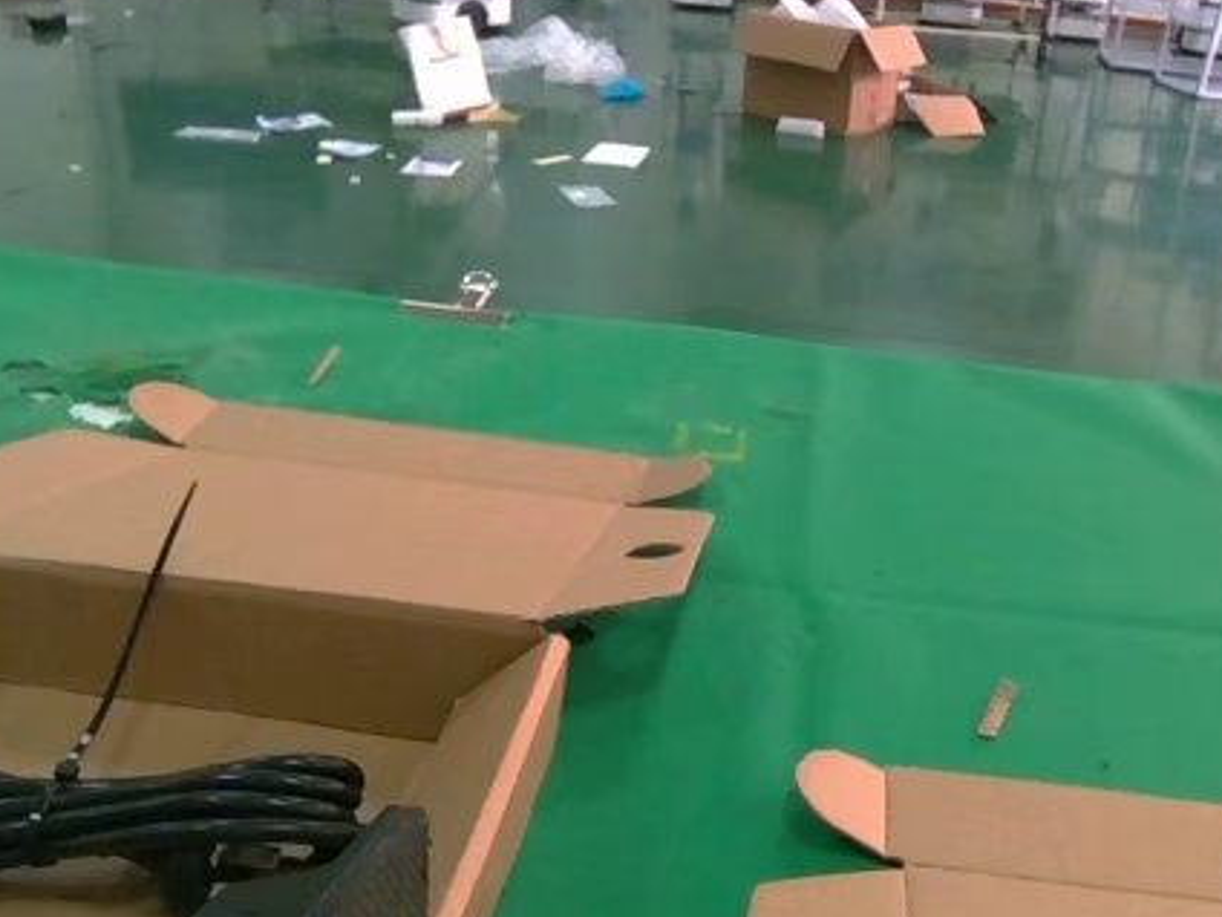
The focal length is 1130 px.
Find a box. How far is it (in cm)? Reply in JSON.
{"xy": [825, 73], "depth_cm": 395.1}
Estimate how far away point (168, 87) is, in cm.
390.1
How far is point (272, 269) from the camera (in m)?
2.736
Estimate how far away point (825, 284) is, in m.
2.989
